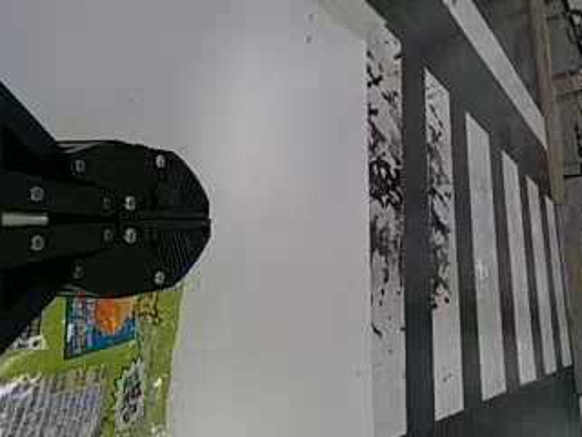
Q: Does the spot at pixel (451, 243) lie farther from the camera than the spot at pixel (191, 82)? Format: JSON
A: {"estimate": true}
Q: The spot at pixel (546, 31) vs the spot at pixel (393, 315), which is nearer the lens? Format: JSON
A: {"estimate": "spot at pixel (393, 315)"}
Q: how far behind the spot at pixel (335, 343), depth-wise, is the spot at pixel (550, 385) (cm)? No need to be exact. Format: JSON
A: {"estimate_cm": 342}
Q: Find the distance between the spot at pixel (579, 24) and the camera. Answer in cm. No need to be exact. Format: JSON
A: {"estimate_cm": 750}
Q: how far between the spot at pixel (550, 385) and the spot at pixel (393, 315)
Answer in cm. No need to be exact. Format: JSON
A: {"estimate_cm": 322}
